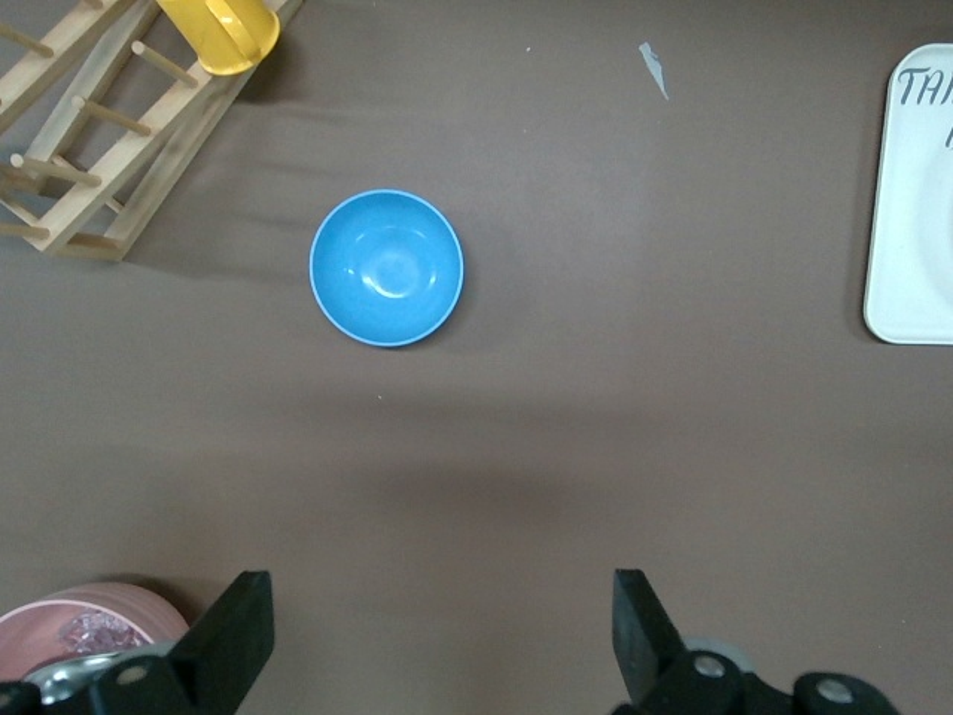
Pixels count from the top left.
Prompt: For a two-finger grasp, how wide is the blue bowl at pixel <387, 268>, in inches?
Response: 5.3

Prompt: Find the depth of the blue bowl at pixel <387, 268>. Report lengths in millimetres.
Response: 539

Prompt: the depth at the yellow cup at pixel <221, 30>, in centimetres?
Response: 43.9

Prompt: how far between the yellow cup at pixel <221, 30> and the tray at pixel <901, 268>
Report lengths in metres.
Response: 0.625

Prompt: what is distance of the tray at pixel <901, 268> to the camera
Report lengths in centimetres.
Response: 53.7

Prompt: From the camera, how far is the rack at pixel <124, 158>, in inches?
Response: 18.8

